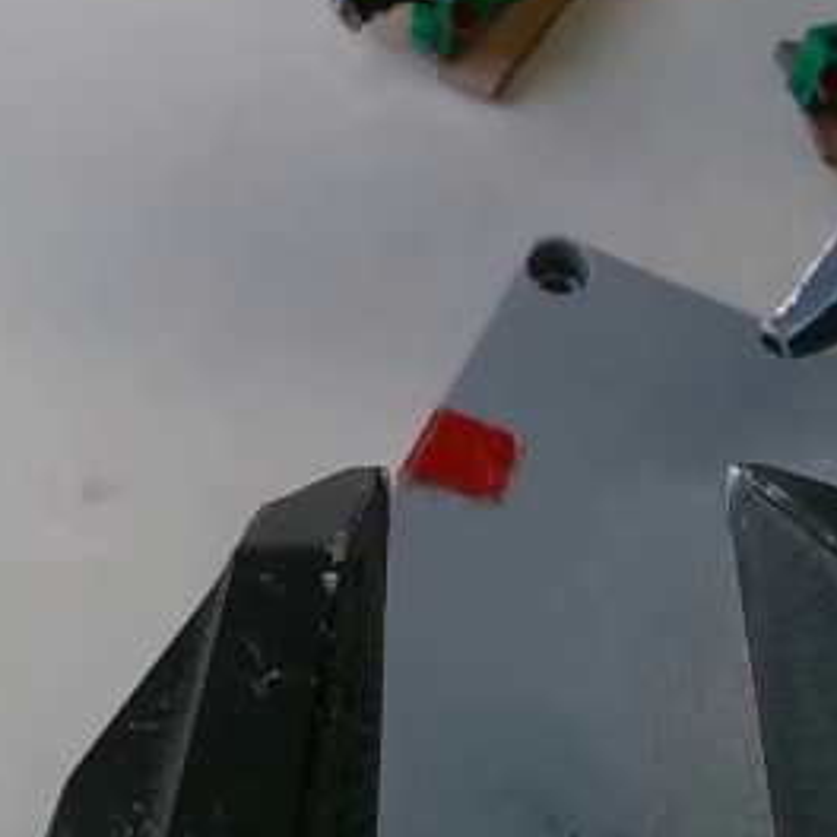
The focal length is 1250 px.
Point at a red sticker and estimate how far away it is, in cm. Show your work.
Pixel: (461, 458)
Edge pixels: (417, 440), (514, 472)
Size in the image = sqrt((514 - 417)**2 + (472 - 440)**2) = 102 px
Physical size ~ 1.1 cm
Distance = focal length * physical size / size in the image = 1250 * 1.1 / 102 = 13.5 cm
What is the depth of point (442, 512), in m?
0.135
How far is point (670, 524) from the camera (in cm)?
13.5
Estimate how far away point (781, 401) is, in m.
0.142
